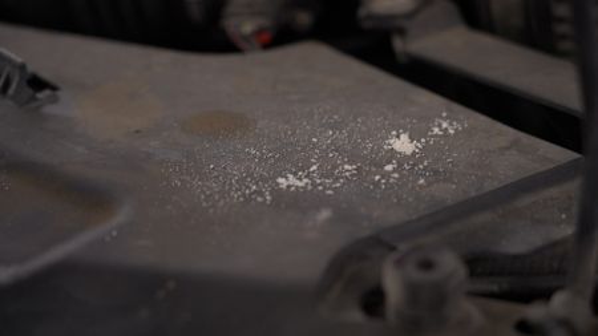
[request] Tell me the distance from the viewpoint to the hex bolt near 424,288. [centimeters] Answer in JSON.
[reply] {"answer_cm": 24.5}
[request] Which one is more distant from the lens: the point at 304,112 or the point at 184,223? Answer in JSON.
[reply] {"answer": "point at 304,112"}
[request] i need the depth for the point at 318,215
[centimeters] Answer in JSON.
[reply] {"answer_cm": 28.1}
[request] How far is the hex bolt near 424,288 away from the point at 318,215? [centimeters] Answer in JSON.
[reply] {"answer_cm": 4.4}
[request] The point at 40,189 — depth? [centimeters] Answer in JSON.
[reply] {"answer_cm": 30.5}
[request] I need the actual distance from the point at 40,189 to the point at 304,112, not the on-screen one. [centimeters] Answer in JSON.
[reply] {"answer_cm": 7.4}
